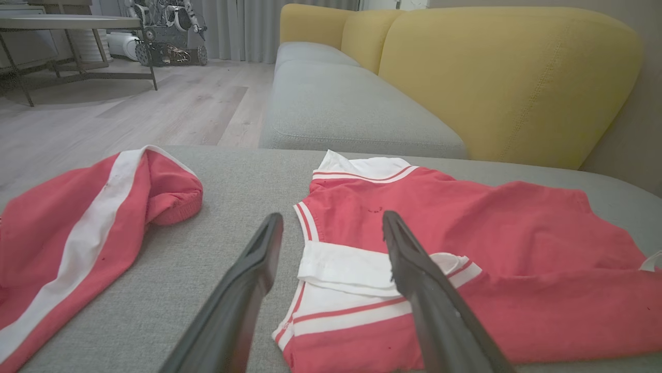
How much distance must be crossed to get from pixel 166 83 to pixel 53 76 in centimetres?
86.4

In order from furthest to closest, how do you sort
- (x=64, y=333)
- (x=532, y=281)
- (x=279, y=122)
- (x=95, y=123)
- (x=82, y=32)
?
(x=82, y=32)
(x=95, y=123)
(x=279, y=122)
(x=532, y=281)
(x=64, y=333)

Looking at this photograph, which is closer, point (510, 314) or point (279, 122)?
point (510, 314)

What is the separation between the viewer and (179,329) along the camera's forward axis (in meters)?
0.178

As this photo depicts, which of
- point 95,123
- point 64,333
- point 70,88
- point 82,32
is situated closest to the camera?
point 64,333

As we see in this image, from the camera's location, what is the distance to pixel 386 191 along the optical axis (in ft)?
1.091

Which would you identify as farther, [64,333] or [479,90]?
[479,90]

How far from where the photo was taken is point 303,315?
0.594ft

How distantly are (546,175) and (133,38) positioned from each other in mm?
3501

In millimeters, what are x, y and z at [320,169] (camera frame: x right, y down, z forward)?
(-14, -39, 338)

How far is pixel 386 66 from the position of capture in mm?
1385

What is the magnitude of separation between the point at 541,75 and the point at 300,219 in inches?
25.80

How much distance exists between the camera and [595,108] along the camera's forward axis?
577 mm

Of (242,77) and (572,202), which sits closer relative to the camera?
(572,202)

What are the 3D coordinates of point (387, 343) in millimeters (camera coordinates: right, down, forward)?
(37, 96, 165)

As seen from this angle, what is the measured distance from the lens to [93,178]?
22.2 cm

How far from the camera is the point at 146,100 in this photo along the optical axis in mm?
1630

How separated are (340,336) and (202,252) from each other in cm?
14.7

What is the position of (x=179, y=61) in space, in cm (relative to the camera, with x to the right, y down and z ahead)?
(-161.2, -144.3, 261.6)

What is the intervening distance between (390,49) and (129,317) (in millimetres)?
1528

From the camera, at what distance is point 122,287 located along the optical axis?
0.196m

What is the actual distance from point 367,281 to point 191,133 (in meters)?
1.396

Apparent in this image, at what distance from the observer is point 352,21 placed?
214.0 cm
